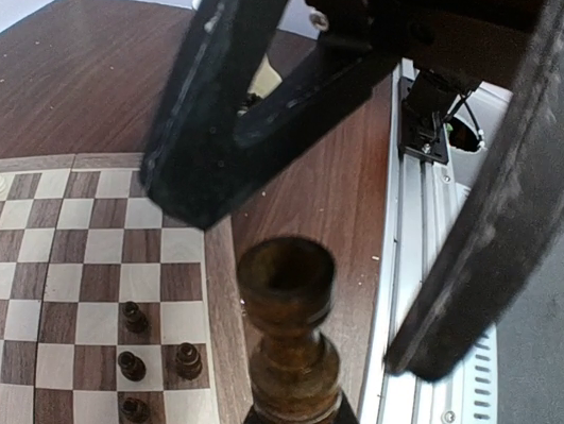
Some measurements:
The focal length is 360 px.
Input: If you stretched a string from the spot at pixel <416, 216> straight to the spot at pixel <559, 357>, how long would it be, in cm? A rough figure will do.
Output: 22cm
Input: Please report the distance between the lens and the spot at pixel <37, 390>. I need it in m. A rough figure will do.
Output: 0.17m
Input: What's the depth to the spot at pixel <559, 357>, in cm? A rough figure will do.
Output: 27cm
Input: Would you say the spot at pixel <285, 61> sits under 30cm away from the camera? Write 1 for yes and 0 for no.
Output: 0
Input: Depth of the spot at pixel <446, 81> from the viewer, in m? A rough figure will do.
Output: 0.41m
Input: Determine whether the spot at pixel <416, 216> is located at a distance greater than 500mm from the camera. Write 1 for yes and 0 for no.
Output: 0
